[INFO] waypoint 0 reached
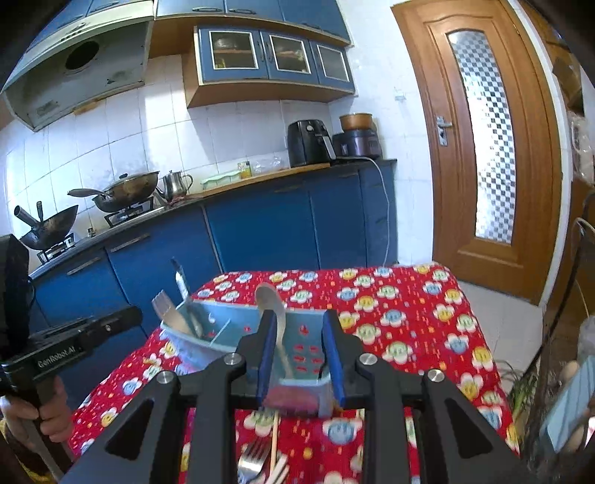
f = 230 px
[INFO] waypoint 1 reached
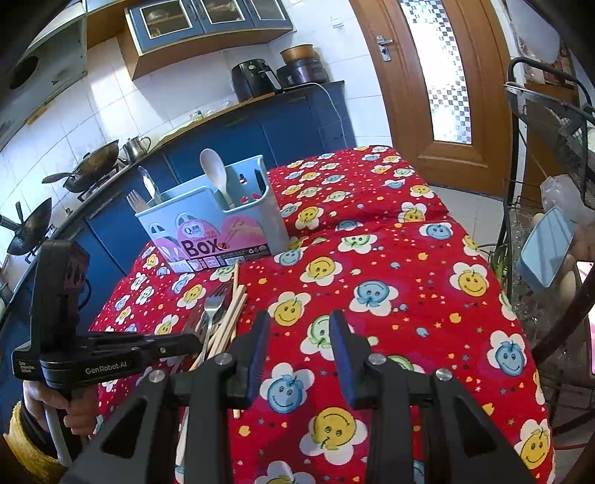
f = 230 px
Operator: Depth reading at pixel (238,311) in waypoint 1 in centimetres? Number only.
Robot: 20.5
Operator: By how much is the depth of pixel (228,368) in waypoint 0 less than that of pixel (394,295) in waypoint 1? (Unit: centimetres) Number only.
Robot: 9.7
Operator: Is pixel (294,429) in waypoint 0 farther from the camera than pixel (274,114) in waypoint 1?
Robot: no
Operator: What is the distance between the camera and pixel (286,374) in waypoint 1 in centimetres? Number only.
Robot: 14.8
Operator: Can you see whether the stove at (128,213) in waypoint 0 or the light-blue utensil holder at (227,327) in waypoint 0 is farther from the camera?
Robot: stove
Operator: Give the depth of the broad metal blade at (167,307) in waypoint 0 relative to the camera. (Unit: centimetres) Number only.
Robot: 23.3
